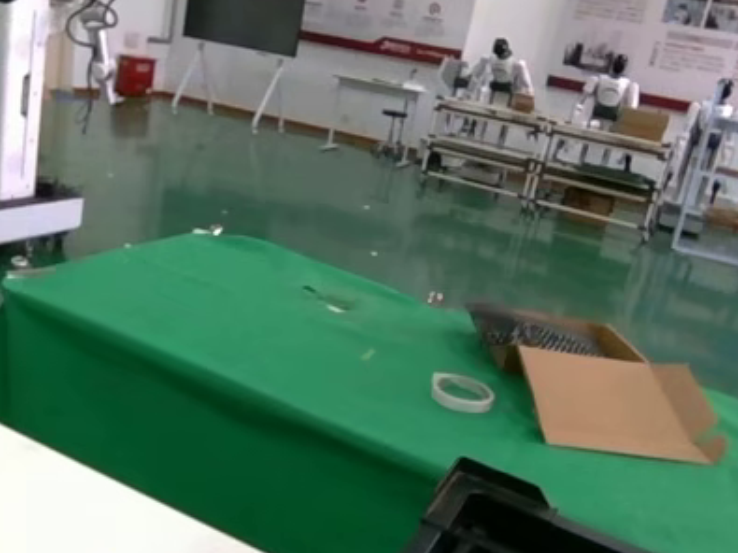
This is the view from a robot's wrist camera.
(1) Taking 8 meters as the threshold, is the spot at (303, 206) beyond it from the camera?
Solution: No
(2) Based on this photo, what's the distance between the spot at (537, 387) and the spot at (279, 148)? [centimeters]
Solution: 620.1 centimeters
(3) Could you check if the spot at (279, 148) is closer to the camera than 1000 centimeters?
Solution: Yes
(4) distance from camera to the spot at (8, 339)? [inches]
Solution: 43.8 inches
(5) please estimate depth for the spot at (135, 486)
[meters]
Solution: 1.055 meters
